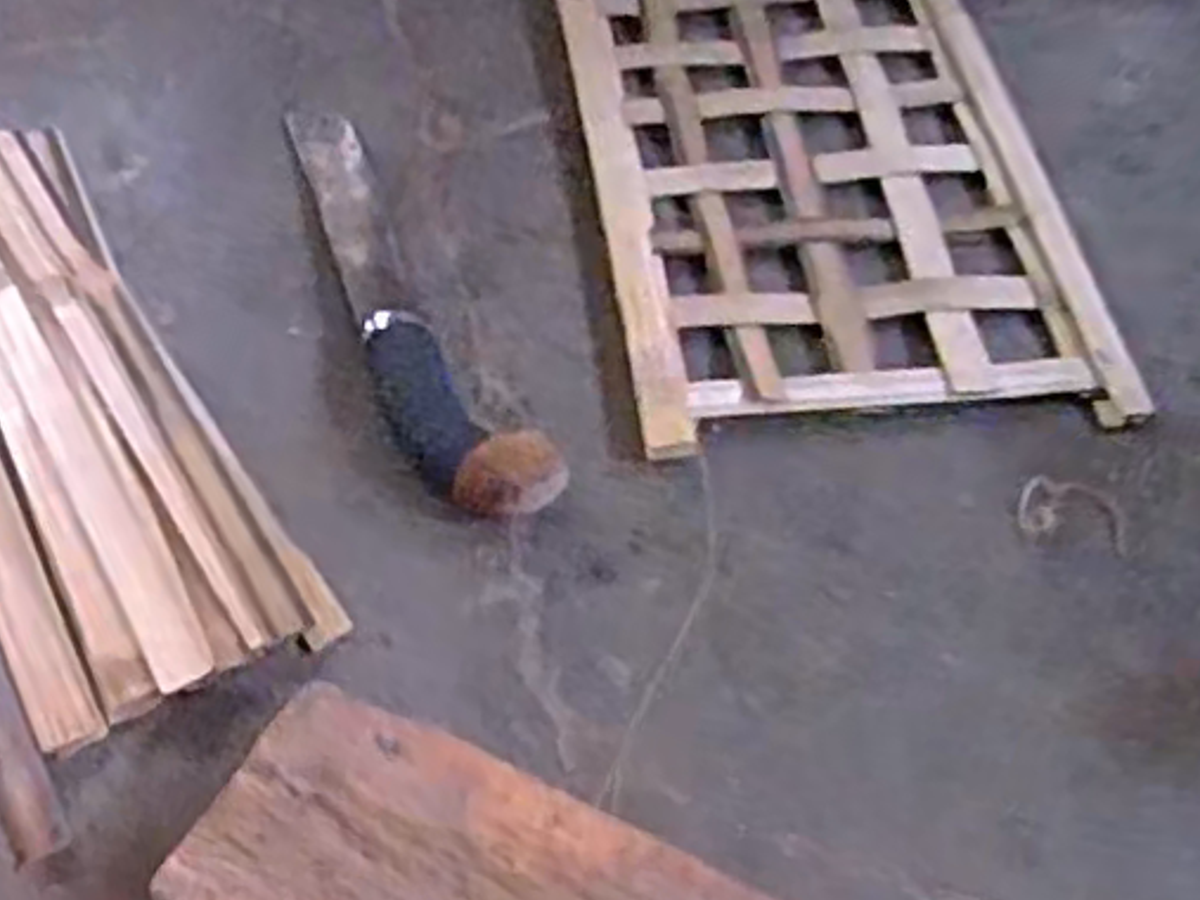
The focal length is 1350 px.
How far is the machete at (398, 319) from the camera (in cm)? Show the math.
Edge pixels: (283, 121), (533, 515)
Actual size ~ 24.3 cm
Size in pixels = sqrt((533 - 283)**2 + (515 - 121)**2) = 467 px
Distance from the camera = focal length * actual size / size in pixels = 1350 * 24.3 / 467 = 70.2 cm
